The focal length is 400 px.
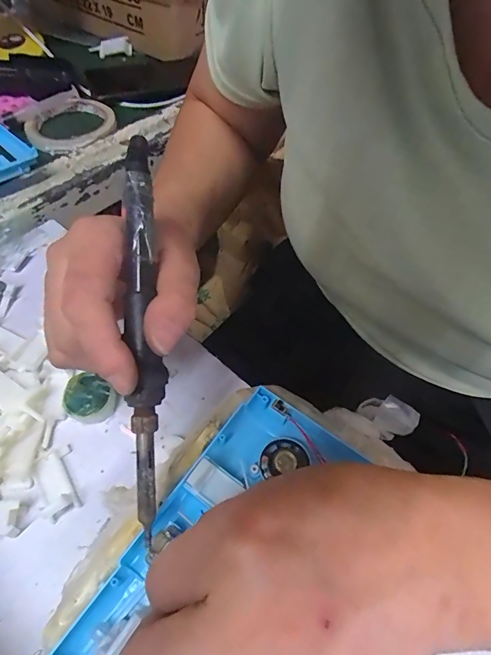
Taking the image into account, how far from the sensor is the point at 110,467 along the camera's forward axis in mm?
258

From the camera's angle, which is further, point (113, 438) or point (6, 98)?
point (6, 98)

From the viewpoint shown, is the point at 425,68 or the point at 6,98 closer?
the point at 425,68

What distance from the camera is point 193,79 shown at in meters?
0.368

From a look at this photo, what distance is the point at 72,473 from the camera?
0.835 ft

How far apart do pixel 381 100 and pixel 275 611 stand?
21.5 cm

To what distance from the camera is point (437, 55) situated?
0.179m

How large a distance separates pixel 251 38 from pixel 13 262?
0.255 m

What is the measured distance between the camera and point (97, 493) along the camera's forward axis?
24.9cm

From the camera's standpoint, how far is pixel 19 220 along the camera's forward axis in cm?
36.2

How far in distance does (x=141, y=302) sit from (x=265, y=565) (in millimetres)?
124

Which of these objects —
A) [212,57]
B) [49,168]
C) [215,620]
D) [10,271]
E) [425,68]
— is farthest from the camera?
[49,168]

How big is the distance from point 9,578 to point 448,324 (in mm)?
288

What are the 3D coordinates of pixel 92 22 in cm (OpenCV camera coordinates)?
(-21.7, -43.3, 56.4)

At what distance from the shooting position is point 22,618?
0.213m

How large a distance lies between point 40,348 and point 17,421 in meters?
0.059

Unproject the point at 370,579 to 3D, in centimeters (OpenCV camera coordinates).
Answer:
(4.1, 8.2, 12.9)

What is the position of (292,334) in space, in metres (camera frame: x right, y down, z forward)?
(0.047, 0.007, 0.389)

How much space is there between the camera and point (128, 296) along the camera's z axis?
0.193 meters

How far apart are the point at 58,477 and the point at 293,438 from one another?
150 mm

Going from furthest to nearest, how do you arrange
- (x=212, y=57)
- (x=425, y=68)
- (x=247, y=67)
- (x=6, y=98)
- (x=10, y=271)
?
(x=6, y=98) > (x=10, y=271) > (x=212, y=57) > (x=247, y=67) > (x=425, y=68)

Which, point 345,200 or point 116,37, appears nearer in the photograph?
point 345,200

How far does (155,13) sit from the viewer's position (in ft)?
1.690
